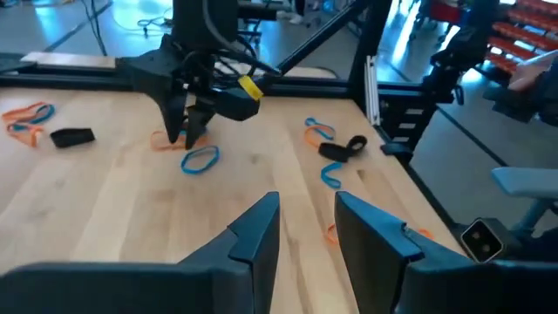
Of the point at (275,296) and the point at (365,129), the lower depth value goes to the point at (275,296).
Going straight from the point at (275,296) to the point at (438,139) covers two hundred twenty-eight centimetres.
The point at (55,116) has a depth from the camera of forty-eight centimetres.
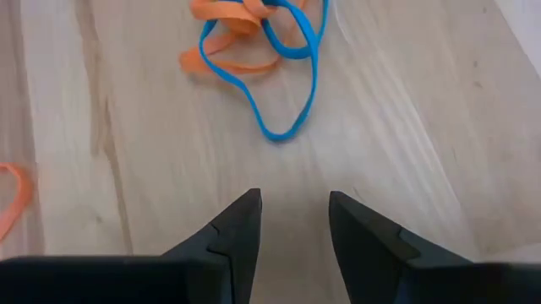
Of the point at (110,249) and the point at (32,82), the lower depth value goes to the point at (110,249).
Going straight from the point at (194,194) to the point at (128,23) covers eleven centimetres.
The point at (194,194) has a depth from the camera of thirteen centimetres.
